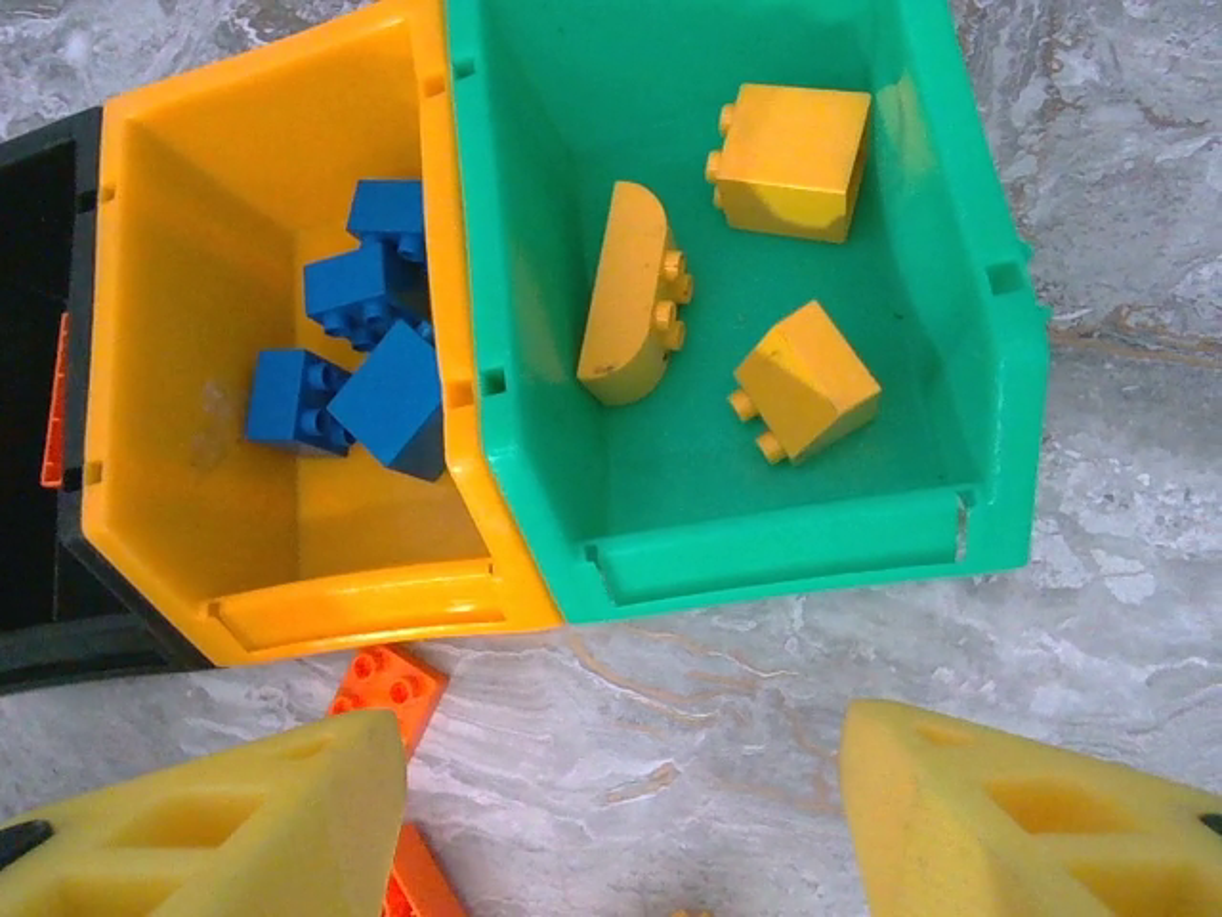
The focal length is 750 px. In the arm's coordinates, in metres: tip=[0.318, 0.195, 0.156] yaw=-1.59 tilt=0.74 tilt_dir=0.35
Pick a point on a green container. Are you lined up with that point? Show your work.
Green container: at (764, 553)
Going straight down, the gripper lands at: (764, 681)
Error right in the picture ~ 0.007 m
Error up in the picture ~ 0.033 m
Picture right, in the arm's axes = (cos(yaw), sin(yaw)) = (cos(-1.59), sin(-1.59)) = (-0.019, -1.000)
Picture up, in the arm's axes = (-sin(yaw), cos(yaw)) = (1.000, -0.019)
Move = error right * picture right + error up * picture up = 0.007 * (-0.019, -1.000) + 0.033 * (1.000, -0.019) = (0.033, -0.008) m
Target = tip + move = (0.318, 0.195) + (0.033, -0.008) = (0.351, 0.187) m
Length of the move = sqrt(0.033**2 + (-0.008)**2) = 0.034 m
Lined up (within 0.02 m)? 0.034 >= 0.02, so no
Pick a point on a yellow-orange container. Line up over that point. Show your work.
Yellow-orange container: at (342, 600)
Going straight down, the gripper lands at: (764, 681)
Error right in the picture ~ -0.114 m
Error up in the picture ~ 0.024 m
Picture right, in the arm's axes = (cos(yaw), sin(yaw)) = (cos(-1.59), sin(-1.59)) = (-0.019, -1.000)
Picture up, in the arm's axes = (-sin(yaw), cos(yaw)) = (1.000, -0.019)
Move = error right * picture right + error up * picture up = -0.114 * (-0.019, -1.000) + 0.024 * (1.000, -0.019) = (0.026, 0.114) m
Target = tip + move = (0.318, 0.195) + (0.026, 0.114) = (0.344, 0.309) m
Length of the move = sqrt(0.026**2 + 0.114**2) = 0.117 m
Lined up to begin with (within 0.02 m)? 0.117 >= 0.02, so no
